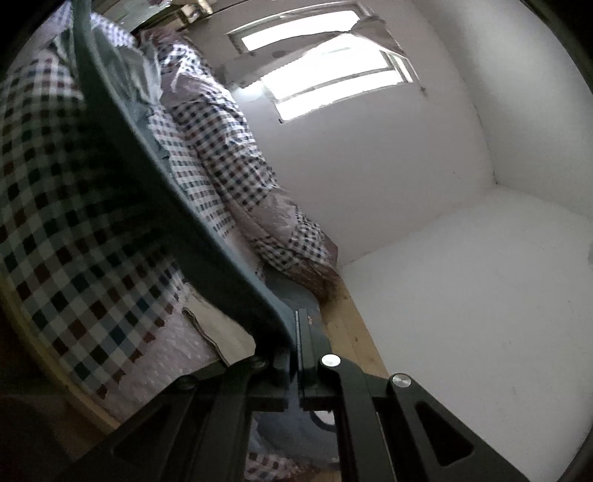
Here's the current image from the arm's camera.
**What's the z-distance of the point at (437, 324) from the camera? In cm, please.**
It's roughly 88.1 centimeters from the lens.

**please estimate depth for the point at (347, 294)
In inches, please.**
The depth is 53.3 inches.

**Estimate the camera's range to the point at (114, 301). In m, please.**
I'd estimate 0.291 meters.

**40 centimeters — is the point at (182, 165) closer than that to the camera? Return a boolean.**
false

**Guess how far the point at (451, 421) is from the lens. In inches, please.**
It's roughly 1.7 inches from the lens.

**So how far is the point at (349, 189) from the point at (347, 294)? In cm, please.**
approx 74.9 centimeters

